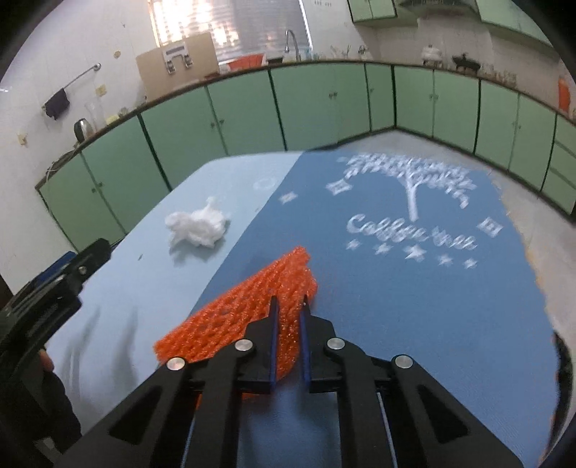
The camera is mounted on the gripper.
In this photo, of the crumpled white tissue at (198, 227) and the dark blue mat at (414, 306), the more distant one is the crumpled white tissue.
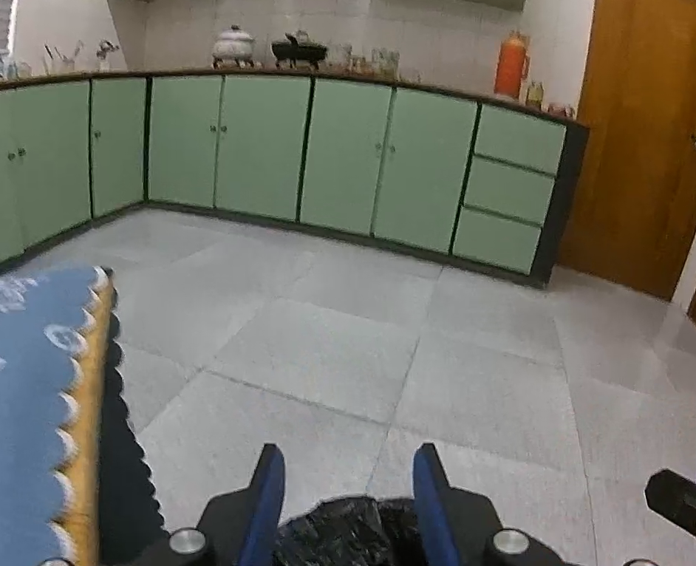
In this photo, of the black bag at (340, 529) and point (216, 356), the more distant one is point (216, 356).
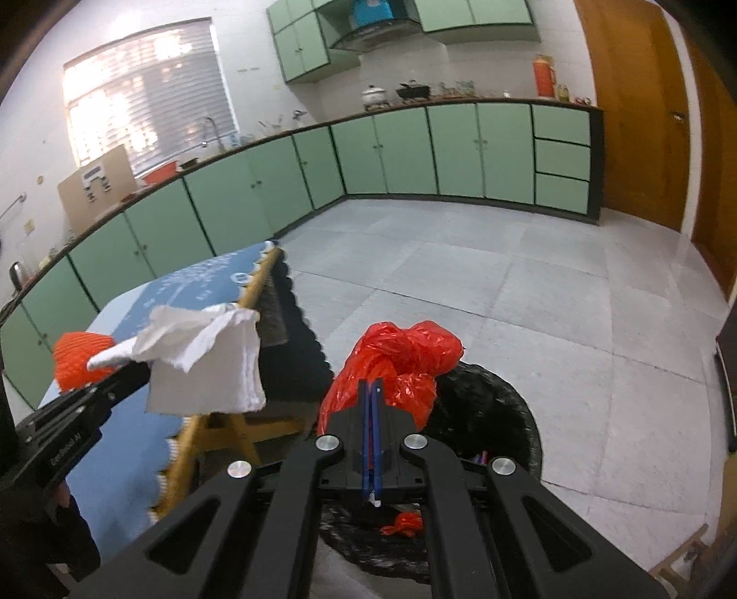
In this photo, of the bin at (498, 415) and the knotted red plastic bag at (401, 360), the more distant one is the bin.
